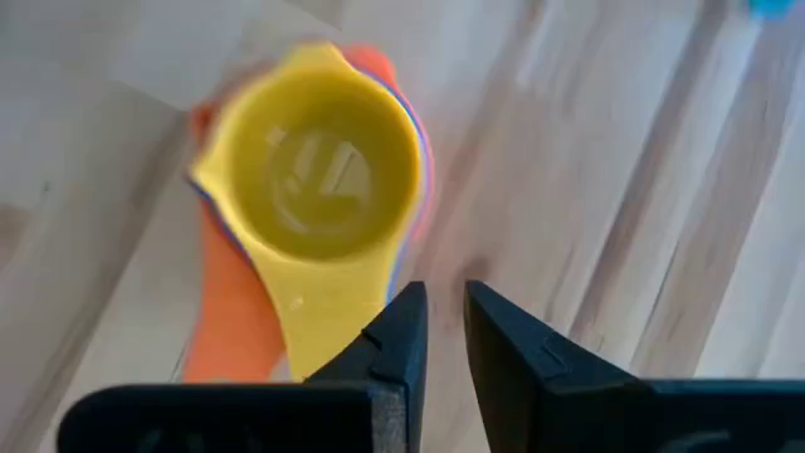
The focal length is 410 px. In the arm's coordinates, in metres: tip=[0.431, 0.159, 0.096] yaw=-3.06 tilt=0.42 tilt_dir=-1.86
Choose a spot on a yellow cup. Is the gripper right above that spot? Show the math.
Yellow cup: at (315, 189)
Spot straight below the gripper: (398, 270)
Gap right in the image ≈ -0.042 m
Gap up in the image ≈ 0.039 m
Image right, in the arm's axes = (cos(yaw), sin(yaw)) = (cos(-3.06), sin(-3.06)) = (-0.997, -0.082)
Image up, in the arm's axes = (-sin(yaw), cos(yaw)) = (0.082, -0.997)
Move = gap right × image right + gap up × image up = -0.042 × (-0.997, -0.082) + 0.039 × (0.082, -0.997) = (0.045, -0.035) m
New position = tip + move = (0.431, 0.159) + (0.045, -0.035) = (0.476, 0.124) m
Distance to move = √(0.045² + (-0.035)²) = 0.057 m
Lined up (within 0.02 m)? 0.057 ≥ 0.02, so no
